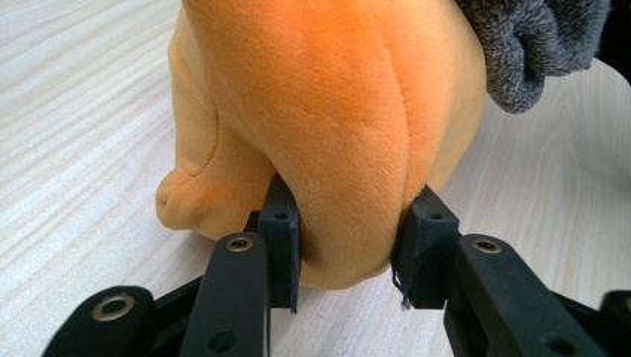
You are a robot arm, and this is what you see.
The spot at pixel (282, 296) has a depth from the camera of 8.0 cm.
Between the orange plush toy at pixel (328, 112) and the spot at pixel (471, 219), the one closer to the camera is the orange plush toy at pixel (328, 112).
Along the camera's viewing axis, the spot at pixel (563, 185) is 22.2 cm out.
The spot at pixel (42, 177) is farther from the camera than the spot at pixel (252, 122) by 6.7 cm.
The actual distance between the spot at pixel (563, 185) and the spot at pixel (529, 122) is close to 5.6 cm.
